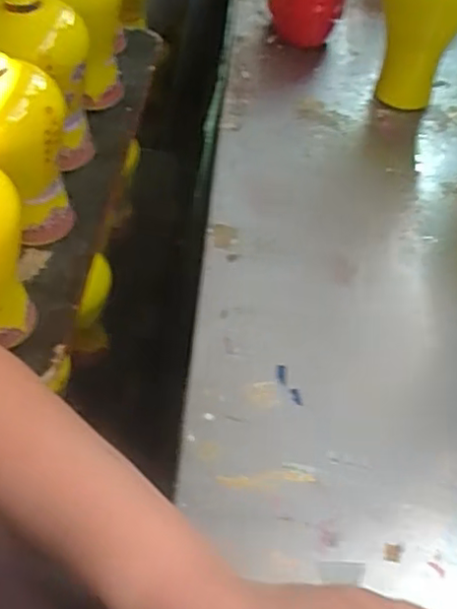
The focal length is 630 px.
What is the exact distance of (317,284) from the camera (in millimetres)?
556

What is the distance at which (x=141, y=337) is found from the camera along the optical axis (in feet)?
3.125

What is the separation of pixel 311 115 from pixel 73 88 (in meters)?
0.265

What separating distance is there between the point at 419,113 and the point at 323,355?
38.4 cm

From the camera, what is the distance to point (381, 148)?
703 millimetres

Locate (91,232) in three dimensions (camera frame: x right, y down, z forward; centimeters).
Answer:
(-14.8, -7.8, 70.8)

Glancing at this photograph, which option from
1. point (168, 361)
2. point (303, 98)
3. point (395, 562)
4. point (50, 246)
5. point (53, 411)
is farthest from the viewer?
point (168, 361)

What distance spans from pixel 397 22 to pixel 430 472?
20.13 inches

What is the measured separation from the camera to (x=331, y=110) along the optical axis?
0.746 metres

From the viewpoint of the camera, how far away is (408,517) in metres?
0.421

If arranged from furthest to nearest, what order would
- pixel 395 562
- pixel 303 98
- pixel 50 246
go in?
pixel 303 98 → pixel 50 246 → pixel 395 562

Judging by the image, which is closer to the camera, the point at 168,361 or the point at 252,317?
the point at 252,317

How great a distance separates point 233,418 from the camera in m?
0.470

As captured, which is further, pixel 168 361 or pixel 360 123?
pixel 168 361

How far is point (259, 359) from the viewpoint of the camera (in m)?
0.509

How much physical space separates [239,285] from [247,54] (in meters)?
0.393

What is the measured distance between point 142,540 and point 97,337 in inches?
21.97

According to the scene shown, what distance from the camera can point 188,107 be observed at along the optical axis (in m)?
1.295

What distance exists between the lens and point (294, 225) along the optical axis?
2.022ft

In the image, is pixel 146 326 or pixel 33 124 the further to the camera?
pixel 146 326

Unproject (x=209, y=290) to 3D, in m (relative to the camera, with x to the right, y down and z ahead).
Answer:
(-0.015, -0.012, 0.552)

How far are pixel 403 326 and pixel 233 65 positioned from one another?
0.436m

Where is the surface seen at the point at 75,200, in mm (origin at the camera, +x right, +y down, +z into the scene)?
(-175, -120, 755)
